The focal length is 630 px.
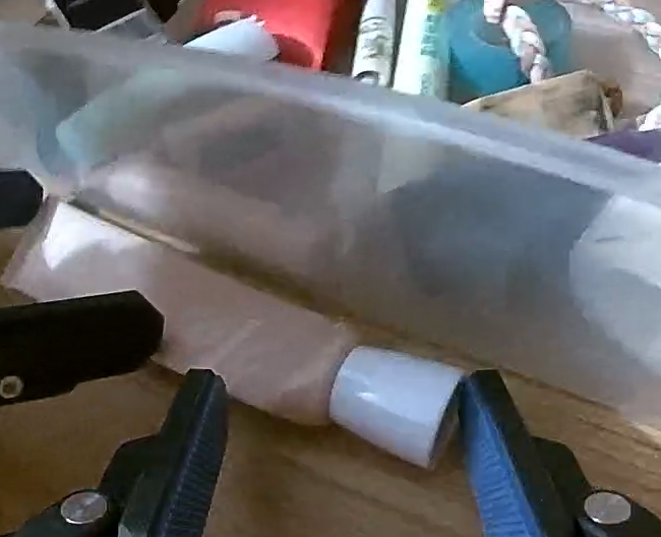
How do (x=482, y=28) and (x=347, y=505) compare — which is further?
(x=482, y=28)

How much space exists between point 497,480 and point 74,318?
0.09 m

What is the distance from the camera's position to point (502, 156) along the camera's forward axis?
7.8cm

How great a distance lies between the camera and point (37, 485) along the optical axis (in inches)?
5.45

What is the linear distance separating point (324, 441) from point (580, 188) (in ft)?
0.27

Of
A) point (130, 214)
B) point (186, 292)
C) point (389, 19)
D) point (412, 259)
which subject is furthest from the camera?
point (389, 19)

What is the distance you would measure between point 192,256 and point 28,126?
6.0cm

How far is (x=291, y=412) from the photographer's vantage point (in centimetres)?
12.8

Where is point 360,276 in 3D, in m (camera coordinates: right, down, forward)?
(0.006, 0.002, 0.131)

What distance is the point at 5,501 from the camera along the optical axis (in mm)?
137

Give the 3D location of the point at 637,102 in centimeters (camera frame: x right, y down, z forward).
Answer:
(9.7, -5.2, 17.6)

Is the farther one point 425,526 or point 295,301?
point 295,301

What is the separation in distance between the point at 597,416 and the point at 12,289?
16.5 centimetres

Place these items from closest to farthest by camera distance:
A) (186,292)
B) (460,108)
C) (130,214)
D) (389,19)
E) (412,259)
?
1. (460,108)
2. (412,259)
3. (186,292)
4. (130,214)
5. (389,19)

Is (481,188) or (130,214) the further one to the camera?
(130,214)

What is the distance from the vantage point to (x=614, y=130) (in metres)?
0.15

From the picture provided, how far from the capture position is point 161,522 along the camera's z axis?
76 mm

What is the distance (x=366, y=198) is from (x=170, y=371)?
7.6cm

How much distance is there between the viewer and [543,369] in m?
0.13

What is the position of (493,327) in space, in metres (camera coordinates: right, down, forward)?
(0.032, 0.012, 0.121)

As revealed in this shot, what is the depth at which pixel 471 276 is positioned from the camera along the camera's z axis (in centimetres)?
10.9

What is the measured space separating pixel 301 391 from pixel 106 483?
0.161ft

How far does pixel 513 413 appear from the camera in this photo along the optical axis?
0.339 ft
